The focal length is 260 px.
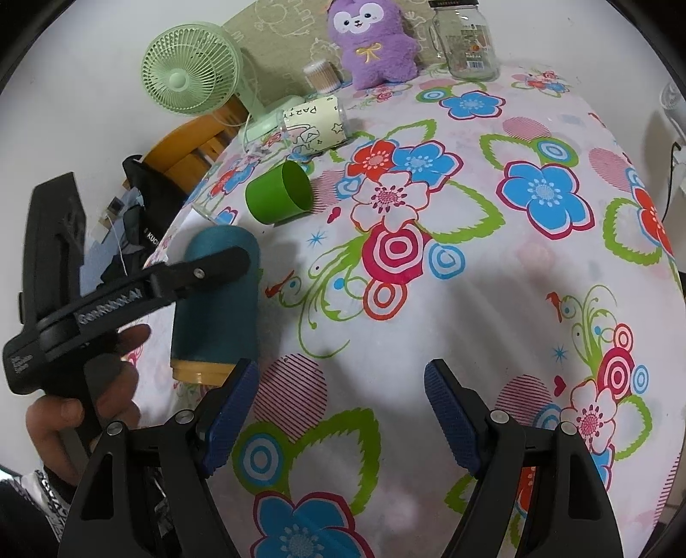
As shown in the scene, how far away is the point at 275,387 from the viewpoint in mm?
168

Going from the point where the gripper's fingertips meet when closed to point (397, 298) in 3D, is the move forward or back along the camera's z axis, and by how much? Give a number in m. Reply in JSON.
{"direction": "forward", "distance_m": 0.031}

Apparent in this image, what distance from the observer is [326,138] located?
26.0cm

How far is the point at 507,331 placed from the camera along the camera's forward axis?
4.75 inches

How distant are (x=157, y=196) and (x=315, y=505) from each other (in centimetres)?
108.4

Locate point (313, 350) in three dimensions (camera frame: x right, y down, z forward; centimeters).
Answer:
(-1.8, 3.7, 16.9)

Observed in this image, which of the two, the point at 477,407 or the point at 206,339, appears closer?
the point at 477,407

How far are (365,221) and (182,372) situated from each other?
0.172m

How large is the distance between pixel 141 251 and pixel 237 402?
110.2 cm

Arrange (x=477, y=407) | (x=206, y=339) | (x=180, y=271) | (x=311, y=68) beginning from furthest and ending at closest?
(x=311, y=68) > (x=206, y=339) > (x=180, y=271) > (x=477, y=407)

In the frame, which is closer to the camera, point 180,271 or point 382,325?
point 180,271

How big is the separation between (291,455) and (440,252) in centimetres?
15.9

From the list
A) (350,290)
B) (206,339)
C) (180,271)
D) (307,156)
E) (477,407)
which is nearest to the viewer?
(477,407)

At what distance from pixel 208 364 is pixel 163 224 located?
98.9 cm

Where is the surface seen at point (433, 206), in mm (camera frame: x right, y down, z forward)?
(69, -65, 181)

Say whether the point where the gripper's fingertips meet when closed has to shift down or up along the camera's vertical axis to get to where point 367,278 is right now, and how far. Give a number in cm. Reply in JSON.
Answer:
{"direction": "up", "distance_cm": 4.7}

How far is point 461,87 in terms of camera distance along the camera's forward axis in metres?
0.255

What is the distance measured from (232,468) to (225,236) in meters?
0.168

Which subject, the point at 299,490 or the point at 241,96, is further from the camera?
the point at 241,96

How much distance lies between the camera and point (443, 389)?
0.090 m

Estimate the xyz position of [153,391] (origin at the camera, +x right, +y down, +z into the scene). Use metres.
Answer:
(-0.216, 0.112, 0.233)

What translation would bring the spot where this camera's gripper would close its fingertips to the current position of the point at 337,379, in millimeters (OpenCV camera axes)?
(-3, 15, 24)

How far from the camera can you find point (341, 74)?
425 mm

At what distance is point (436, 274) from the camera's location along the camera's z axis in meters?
0.155

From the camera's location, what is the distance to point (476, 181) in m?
0.174

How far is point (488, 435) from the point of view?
0.065 metres

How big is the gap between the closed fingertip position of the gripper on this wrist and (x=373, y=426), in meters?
0.040
